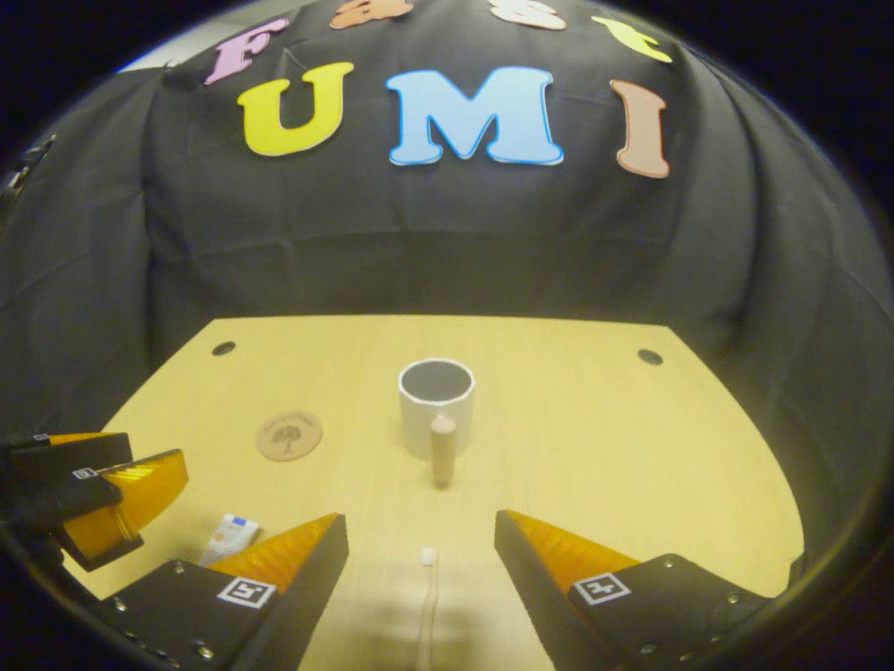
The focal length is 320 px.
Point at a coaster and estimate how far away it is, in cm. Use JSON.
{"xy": [288, 436], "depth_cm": 36.9}
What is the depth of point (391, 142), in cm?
49.4
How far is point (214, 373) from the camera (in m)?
0.48
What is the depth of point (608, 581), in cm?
6.3
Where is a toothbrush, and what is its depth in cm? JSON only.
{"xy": [426, 551], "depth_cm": 25.1}
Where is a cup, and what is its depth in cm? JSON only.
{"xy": [435, 381], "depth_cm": 36.7}
